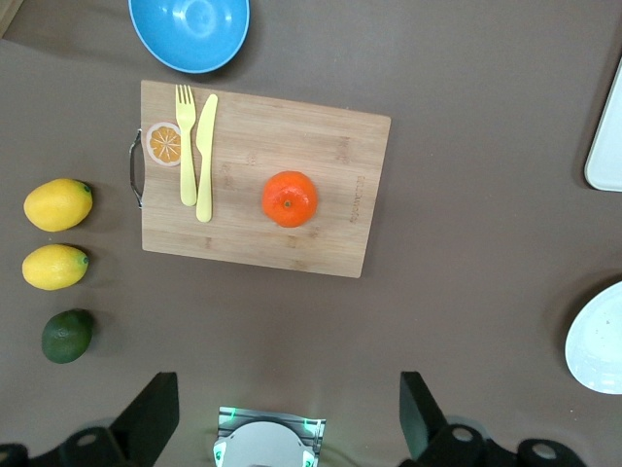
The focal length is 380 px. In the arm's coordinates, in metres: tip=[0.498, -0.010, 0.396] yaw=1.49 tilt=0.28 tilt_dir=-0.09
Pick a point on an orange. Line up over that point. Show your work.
Orange: pixel (290, 195)
Where the gripper would land: (306, 191)
Offset right in the image ≈ -0.020 m
Offset up in the image ≈ -0.004 m
Image right, in the arm's axes = (cos(yaw), sin(yaw)) = (cos(1.49), sin(1.49)) = (0.081, 0.997)
Image up, in the arm's axes = (-sin(yaw), cos(yaw)) = (-0.997, 0.081)
Move = offset right × image right + offset up × image up = -0.020 × (0.081, 0.997) + (-0.004) × (-0.997, 0.081) = (0.002, -0.020) m
Goal = tip + move = (0.498, -0.010) + (0.002, -0.020) = (0.500, -0.030) m
Length of the move = √(0.002² + (-0.020)²) = 0.02010 m
Lined up before the move (within 0.02 m)? 0.02010 ≥ 0.02, so no
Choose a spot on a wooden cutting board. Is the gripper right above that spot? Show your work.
Wooden cutting board: pixel (266, 136)
Where the gripper would land: (306, 191)
Offset right in the image ≈ -0.052 m
Offset up in the image ≈ 0.063 m
Image right, in the arm's axes = (cos(yaw), sin(yaw)) = (cos(1.49), sin(1.49)) = (0.081, 0.997)
Image up, in the arm's axes = (-sin(yaw), cos(yaw)) = (-0.997, 0.081)
Move = offset right × image right + offset up × image up = -0.052 × (0.081, 0.997) + 0.063 × (-0.997, 0.081) = (-0.067, -0.047) m
Goal = tip + move = (0.498, -0.010) + (-0.067, -0.047) = (0.431, -0.057) m
Length of the move = √((-0.067)² + (-0.047)²) = 0.082 m
Lined up (within 0.02 m)? 0.082 ≥ 0.02, so no
